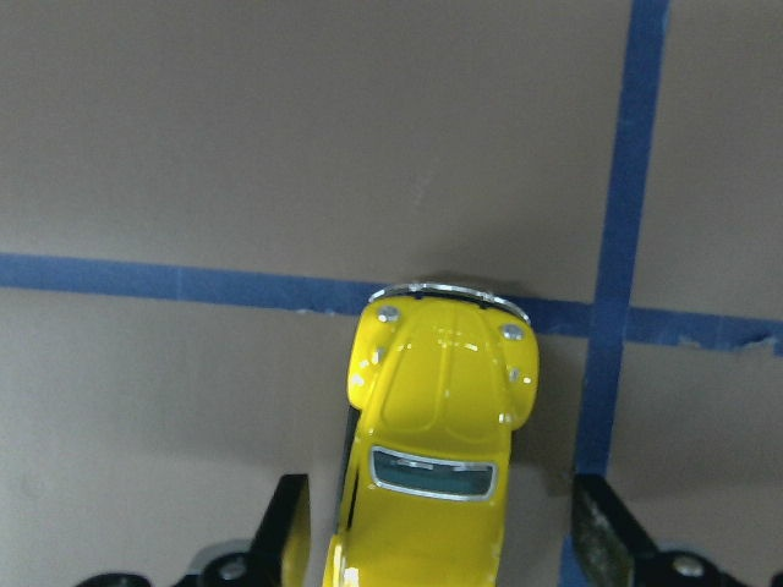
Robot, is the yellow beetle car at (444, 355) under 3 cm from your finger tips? Nope.
